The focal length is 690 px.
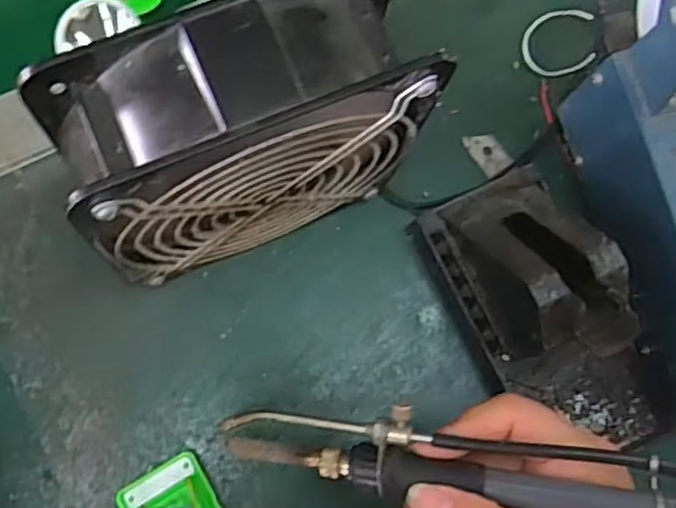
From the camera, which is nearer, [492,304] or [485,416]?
[485,416]

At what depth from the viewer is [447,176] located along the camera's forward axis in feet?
1.301

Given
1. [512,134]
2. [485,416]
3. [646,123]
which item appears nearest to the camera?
[485,416]

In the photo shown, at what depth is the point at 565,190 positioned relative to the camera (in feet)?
1.326

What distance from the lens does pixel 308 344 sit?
0.369 meters

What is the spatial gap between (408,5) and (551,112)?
0.104 metres

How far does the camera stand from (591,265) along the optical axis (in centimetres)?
32.2

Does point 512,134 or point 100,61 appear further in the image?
point 512,134

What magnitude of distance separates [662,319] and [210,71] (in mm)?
257

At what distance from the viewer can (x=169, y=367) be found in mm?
354

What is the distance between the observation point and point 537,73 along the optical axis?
417mm

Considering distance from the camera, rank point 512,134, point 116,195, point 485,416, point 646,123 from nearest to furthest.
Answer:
point 116,195
point 485,416
point 646,123
point 512,134

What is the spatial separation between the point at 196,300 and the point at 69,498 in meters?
0.118

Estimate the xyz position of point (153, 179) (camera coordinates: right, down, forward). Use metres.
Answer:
(-0.064, -0.025, 0.233)

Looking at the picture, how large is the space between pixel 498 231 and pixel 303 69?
14.5 cm

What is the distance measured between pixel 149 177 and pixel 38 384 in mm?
171

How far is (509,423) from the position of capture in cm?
26.3

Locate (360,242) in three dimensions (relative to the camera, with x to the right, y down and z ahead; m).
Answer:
(0.011, -0.006, 0.383)

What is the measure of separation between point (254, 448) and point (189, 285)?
0.107m

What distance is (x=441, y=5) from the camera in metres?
0.421

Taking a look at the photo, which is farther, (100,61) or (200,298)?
(200,298)

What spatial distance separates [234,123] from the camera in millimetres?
231

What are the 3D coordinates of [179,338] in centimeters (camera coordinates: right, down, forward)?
(-8.5, 4.5, 35.8)
